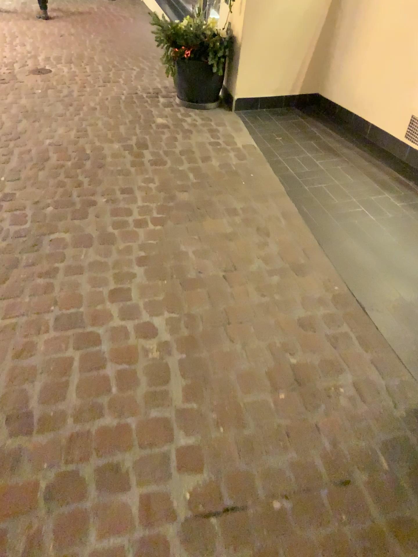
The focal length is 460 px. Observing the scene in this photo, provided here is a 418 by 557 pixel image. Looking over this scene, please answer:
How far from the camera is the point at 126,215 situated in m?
2.33

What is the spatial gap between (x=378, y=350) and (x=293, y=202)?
3.62ft

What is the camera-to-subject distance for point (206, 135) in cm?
325

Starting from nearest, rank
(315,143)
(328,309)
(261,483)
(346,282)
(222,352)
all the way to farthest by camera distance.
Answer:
(261,483), (222,352), (328,309), (346,282), (315,143)

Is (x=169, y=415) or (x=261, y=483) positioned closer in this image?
(x=261, y=483)

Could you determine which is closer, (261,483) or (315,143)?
(261,483)

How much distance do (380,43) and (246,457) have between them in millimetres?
2779

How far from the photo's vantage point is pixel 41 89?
382 centimetres

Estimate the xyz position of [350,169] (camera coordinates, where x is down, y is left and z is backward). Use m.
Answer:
(-0.64, -0.88, -2.88)

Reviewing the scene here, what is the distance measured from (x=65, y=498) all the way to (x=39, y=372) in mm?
454

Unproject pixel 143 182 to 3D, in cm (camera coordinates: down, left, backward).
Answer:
(-51, 36, -262)

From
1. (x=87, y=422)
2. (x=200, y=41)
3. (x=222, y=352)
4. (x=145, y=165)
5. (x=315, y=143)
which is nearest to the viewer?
(x=87, y=422)

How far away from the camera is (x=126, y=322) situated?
1.74m

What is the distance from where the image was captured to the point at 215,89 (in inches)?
144

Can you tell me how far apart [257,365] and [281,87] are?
8.95 feet

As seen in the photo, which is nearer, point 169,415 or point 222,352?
point 169,415

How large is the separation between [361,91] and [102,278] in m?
2.36

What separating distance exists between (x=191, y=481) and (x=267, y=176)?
6.41ft

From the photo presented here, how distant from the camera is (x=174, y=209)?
2422 mm

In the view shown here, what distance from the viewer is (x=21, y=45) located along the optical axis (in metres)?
4.91

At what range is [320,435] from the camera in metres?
1.40

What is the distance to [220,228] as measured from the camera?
230cm

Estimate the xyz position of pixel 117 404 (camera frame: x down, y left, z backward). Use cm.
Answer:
(41, 28, -144)
